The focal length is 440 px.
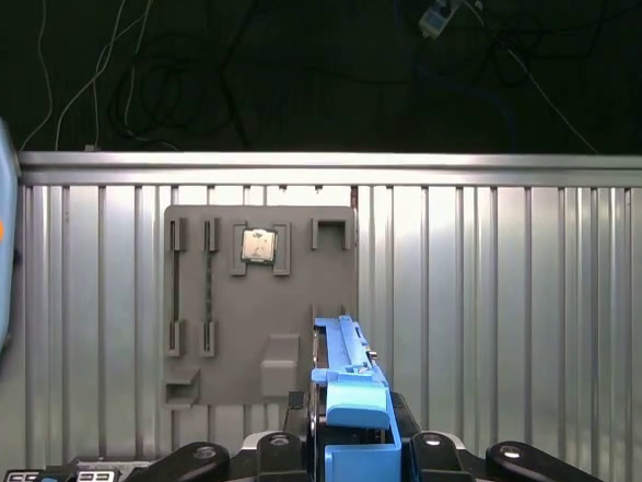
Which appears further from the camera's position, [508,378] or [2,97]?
[2,97]

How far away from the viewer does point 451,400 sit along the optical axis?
48.2cm

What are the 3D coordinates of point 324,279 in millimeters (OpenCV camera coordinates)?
(4, 42, 471)

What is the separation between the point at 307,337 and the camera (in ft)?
1.54

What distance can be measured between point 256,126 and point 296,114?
0.415 feet

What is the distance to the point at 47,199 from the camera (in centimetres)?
46.9

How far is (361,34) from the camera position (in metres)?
1.31

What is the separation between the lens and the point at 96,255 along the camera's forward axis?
1.541 feet

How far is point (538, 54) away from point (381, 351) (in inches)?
50.31

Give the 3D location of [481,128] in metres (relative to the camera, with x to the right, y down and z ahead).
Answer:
(0.498, -0.349, 1.341)

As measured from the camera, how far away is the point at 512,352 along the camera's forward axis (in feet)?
1.59

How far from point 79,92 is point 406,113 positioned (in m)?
0.98

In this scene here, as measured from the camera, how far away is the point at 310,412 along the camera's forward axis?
0.14 meters

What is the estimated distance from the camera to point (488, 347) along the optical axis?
19.09 inches

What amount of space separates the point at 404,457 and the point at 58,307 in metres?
0.46

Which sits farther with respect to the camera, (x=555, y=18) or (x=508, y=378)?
(x=555, y=18)

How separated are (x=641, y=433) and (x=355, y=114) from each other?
3.468ft

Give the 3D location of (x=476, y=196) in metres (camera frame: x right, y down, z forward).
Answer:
(0.176, -0.051, 0.490)

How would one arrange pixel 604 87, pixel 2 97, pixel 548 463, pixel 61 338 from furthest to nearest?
pixel 604 87, pixel 2 97, pixel 61 338, pixel 548 463

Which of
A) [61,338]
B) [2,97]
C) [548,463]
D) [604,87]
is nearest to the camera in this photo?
[548,463]

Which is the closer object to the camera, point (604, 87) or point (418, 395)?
point (418, 395)

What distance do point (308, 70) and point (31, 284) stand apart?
104.8 cm

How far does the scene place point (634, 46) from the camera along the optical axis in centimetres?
136.9
